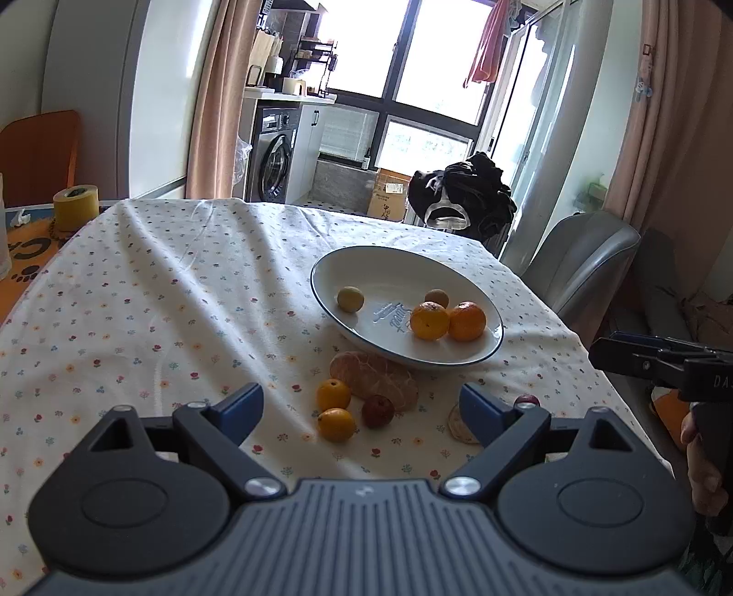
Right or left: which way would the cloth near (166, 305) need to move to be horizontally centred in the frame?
right
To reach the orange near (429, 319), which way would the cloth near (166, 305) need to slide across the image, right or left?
right
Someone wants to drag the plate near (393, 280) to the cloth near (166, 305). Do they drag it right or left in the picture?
left
